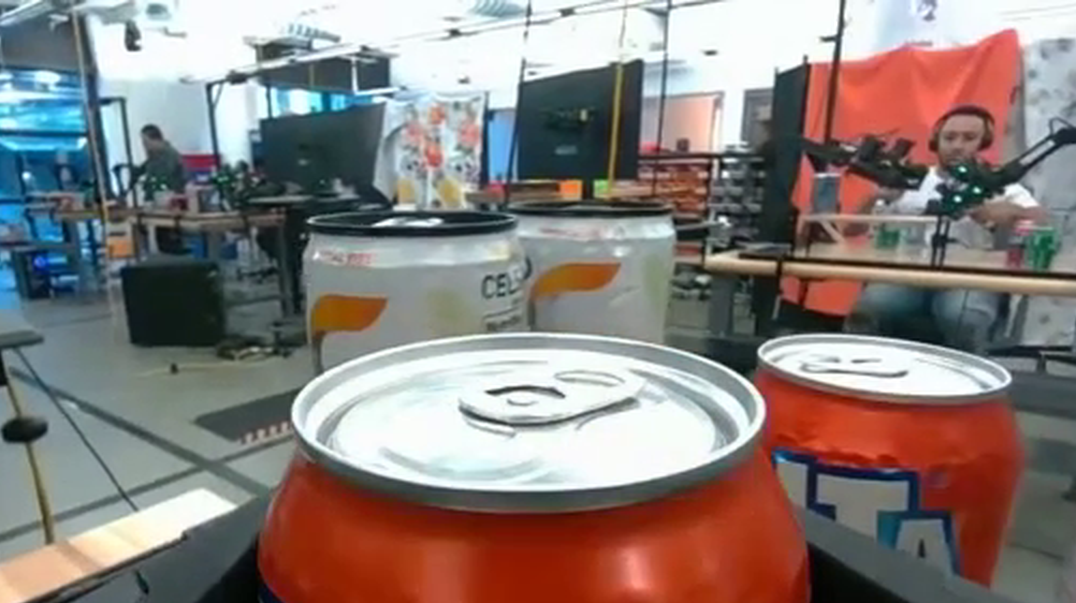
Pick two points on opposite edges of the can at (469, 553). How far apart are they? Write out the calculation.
Actual size ≈ 6.0 cm
Opposite edges: (258, 553), (806, 553)
Apparent size = 806 - 258 = 548 px
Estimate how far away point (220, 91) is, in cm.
524.3
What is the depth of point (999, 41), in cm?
312.0
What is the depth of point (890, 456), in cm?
14.7
